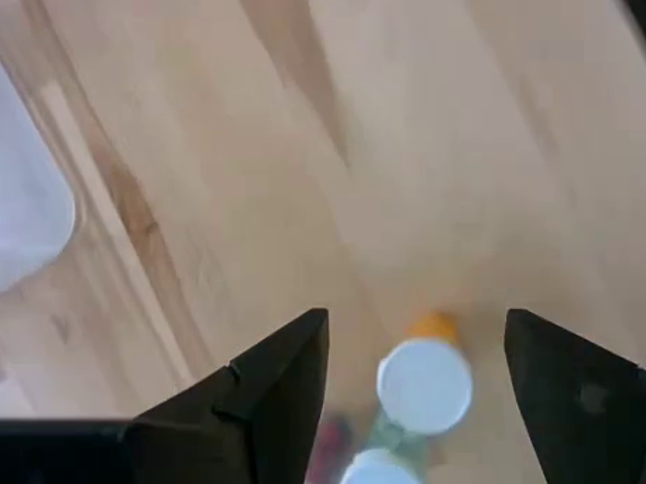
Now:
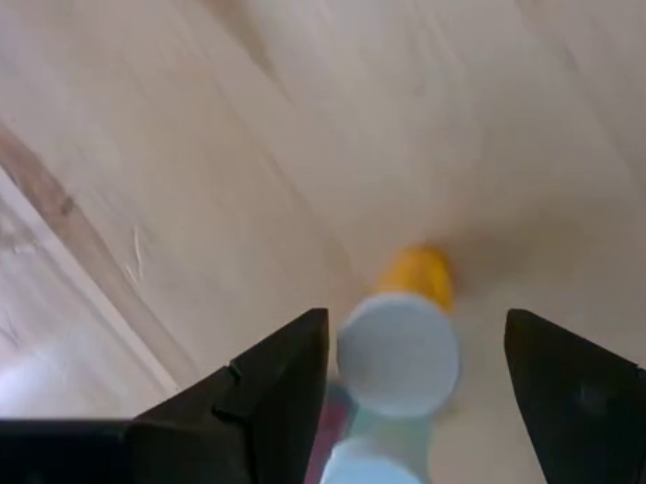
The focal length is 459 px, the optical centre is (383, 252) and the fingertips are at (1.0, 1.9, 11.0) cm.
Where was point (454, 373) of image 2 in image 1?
[465, 404]
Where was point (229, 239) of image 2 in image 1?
[281, 278]
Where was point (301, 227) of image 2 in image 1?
[345, 279]
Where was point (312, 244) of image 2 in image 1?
[352, 294]
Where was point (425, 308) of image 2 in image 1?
[443, 349]
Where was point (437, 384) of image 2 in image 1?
[451, 408]
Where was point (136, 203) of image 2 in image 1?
[210, 236]
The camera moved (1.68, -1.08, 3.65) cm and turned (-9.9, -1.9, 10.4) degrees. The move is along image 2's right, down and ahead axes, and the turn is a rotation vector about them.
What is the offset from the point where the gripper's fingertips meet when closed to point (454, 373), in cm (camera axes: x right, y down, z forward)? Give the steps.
In image 1: (465, 404)
Lens distortion: small
With the camera's turn undone = (465, 404) rotated by (9.9, 1.9, -10.4) degrees = (496, 303)
Disparity in y = 303 − 373 = -70 px
Pixels from centre = 303 − 252 = 51 px
Depth = (focal length × move down − pixels from centre × move ahead) / disparity = (459 × (-1.08) − 51 × 3.65) / (-70) = (-495.72 − 186.15) / (-70) = -681.87 / (-70) = 9.7 cm
Right of the camera = (x − centre x) × depth / focal length = (454 − 383) × 9.7 / 459 = 1.5 cm
Down from the camera = (y − centre y) × depth / focal length = (373 − 252) × 9.7 / 459 = 2.6 cm
Offset = (right, down, depth) − fingertips = (1.5, 2.6, 9.7) − (1.0, 1.9, 11.0) = (0.5, 0.7, -1.3) cm
If I closed now, would that point be between the fingertips? yes
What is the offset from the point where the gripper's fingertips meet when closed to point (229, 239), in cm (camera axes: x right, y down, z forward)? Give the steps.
In image 1: (281, 278)
Lens distortion: small
With the camera's turn undone = (281, 278) rotated by (9.9, 1.9, -10.4) degrees = (296, 216)
Disparity in x = 296 − 229 = 67 px
Pixels from centre = 296 − 383 = -87 px
Depth = (focal length × move right − pixels from centre × move ahead) / disparity = (459 × 1.68 − (-87) × 3.65) / 67 = (771.12 − (-317.55)) / 67 = 1088.67 / 67 = 16.2 cm
Right of the camera = (x − centre x) × depth / focal length = (229 − 383) × 16.2 / 459 = -5.4 cm
Down from the camera = (y − centre y) × depth / focal length = (239 − 252) × 16.2 / 459 = -0.5 cm
Offset = (right, down, depth) − fingertips = (-5.4, -0.5, 16.2) − (1.0, 1.9, 11.0) = (-6.4, -2.4, 5.2) cm
If I closed now, would that point be between the fingertips? no
